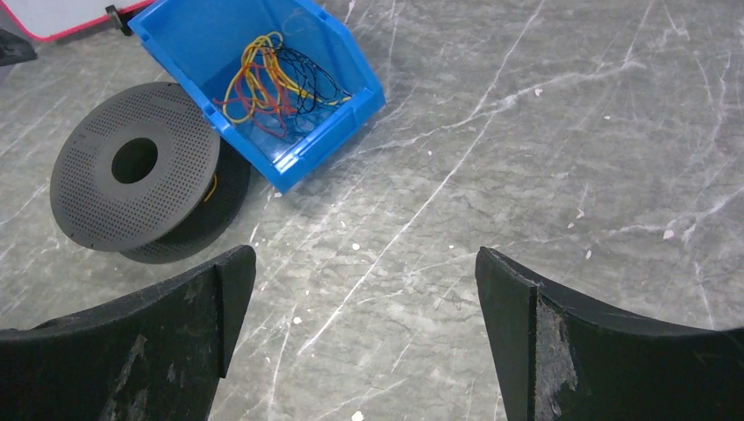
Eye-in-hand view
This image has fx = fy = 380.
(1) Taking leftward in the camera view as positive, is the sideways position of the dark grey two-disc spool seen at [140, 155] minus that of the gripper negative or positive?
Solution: positive
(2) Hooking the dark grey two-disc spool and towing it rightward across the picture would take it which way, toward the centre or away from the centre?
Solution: toward the centre
